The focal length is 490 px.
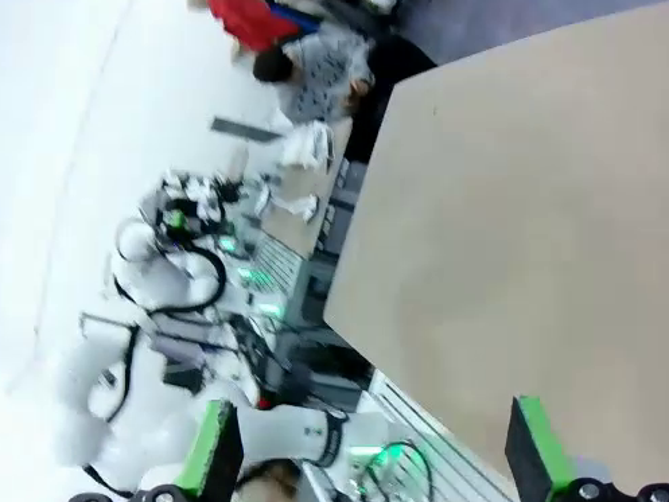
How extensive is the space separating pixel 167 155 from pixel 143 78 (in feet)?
2.496

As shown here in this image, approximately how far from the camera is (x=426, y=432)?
90.1cm

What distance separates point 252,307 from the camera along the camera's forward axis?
2149mm

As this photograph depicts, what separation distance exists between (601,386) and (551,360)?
7.9 cm

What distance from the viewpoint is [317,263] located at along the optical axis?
2.012m

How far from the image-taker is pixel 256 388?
2.086 metres

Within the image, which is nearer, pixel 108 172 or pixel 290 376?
pixel 290 376

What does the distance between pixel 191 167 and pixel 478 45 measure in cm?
284.7

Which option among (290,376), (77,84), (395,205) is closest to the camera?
(395,205)

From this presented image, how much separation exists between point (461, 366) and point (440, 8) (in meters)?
3.233

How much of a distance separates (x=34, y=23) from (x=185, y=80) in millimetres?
1620

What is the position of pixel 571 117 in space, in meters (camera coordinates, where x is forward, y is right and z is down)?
(0.552, 0.298, -0.172)

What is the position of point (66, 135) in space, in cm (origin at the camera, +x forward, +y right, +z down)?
(390.9, -244.7, -106.8)

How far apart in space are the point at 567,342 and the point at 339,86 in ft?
8.001

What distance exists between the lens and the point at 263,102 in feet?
14.707

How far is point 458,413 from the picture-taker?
607mm

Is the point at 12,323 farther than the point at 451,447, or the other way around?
the point at 12,323

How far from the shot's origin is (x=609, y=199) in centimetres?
46.7

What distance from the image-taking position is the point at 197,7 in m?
3.328

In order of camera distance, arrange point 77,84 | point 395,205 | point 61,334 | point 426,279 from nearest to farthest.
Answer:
point 426,279, point 395,205, point 77,84, point 61,334

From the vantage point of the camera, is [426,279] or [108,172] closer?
[426,279]

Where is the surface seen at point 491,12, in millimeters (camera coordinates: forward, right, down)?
(2514, 901, -1403)

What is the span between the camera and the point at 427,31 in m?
3.284
